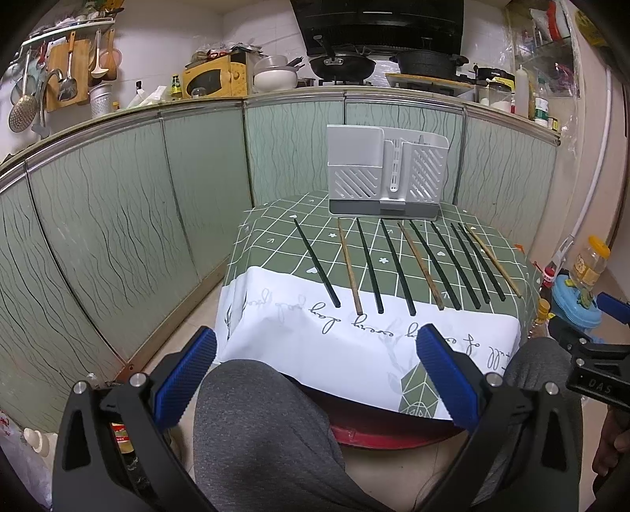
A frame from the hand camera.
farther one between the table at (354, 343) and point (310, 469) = The table at (354, 343).
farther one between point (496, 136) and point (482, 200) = Point (482, 200).
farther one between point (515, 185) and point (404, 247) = Point (515, 185).
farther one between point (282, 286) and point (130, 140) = Point (130, 140).
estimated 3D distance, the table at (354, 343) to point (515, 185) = 91.8 cm.
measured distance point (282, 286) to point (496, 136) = 89.0 cm.
